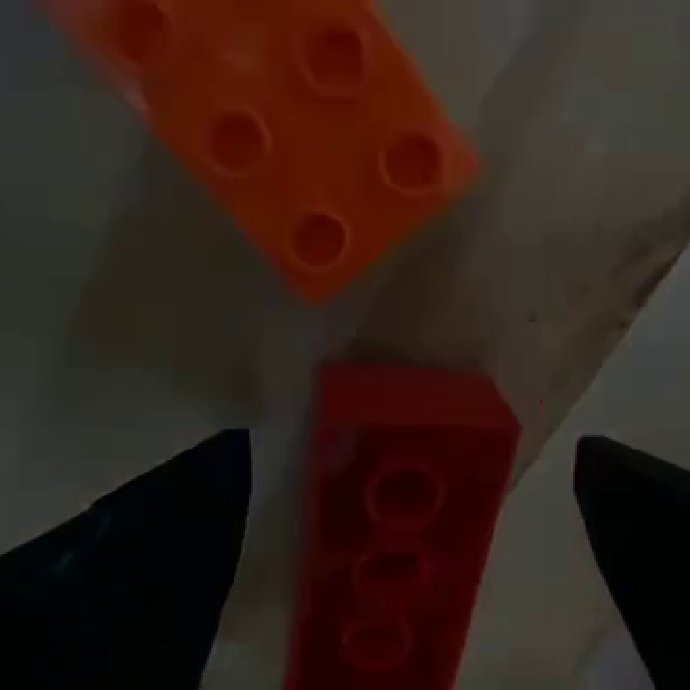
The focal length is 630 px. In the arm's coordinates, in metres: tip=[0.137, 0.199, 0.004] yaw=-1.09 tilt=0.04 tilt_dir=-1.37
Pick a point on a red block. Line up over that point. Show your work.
Red block: pixel (418, 424)
Where the gripper would land: (421, 454)
Error right in the picture ≈ -0.002 m
Error up in the picture ≈ 0.013 m
Picture right, in the arm's axes = (cos(yaw), sin(yaw)) = (cos(-1.09), sin(-1.09)) = (0.462, -0.887)
Picture up, in the arm's axes = (-sin(yaw), cos(yaw)) = (0.887, 0.462)
Move = error right × picture right + error up × picture up = -0.002 × (0.462, -0.887) + 0.013 × (0.887, 0.462) = (0.011, 0.008) m
New position = tip + move = (0.137, 0.199) + (0.011, 0.008) = (0.148, 0.207) m
Distance to move = √(0.011² + 0.008²) = 0.014 m
Already lined up (within 0.02 m)? 0.014 < 0.02, so yes
